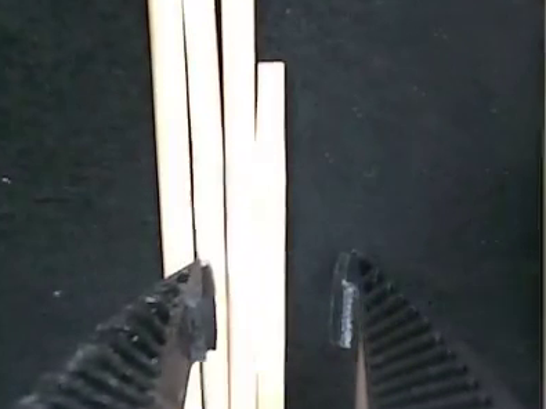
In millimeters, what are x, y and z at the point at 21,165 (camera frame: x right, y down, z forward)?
(-47, -7, 117)

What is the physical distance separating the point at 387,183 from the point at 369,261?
0.017 m

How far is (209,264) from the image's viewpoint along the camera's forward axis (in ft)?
0.411

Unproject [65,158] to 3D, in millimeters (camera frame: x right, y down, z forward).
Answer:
(-39, -9, 118)

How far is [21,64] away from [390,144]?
72 millimetres

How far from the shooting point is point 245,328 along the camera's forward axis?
0.131 meters

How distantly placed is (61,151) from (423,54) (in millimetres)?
72

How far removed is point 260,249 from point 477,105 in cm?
5.2

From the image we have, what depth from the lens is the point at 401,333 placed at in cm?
10.5

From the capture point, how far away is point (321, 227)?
0.129m

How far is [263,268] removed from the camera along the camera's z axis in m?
0.128

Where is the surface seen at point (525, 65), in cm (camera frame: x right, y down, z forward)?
(5.0, -2.8, 12.6)

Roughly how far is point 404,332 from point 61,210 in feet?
0.221

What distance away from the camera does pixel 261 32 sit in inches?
4.63

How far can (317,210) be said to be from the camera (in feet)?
0.419

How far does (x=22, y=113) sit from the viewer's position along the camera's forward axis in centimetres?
11.5

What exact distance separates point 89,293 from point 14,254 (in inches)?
0.63

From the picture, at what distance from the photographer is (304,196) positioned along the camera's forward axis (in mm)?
127
